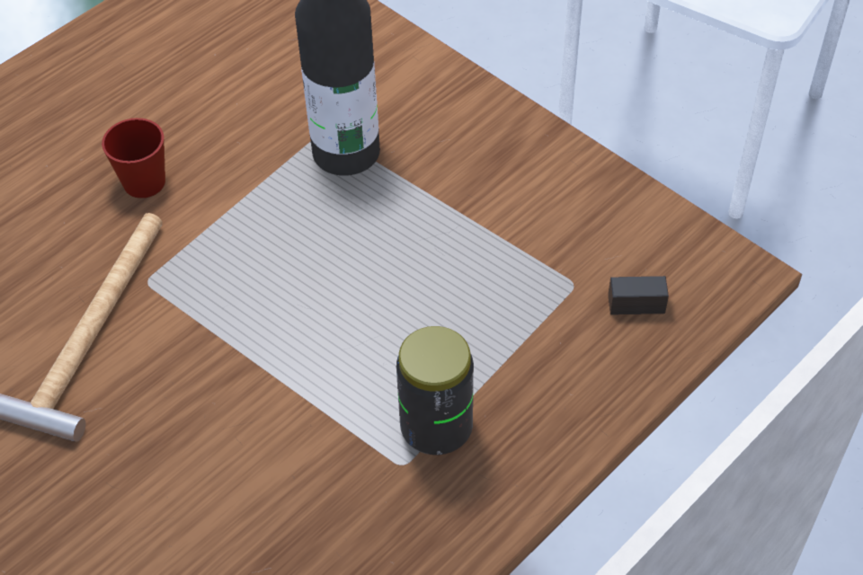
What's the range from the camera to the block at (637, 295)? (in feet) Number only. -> 5.2
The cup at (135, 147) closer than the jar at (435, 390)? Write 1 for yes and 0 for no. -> 0
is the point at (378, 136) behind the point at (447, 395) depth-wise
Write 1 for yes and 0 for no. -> 1
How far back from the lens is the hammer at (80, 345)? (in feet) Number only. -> 5.1
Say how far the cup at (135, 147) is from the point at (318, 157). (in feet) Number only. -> 0.8
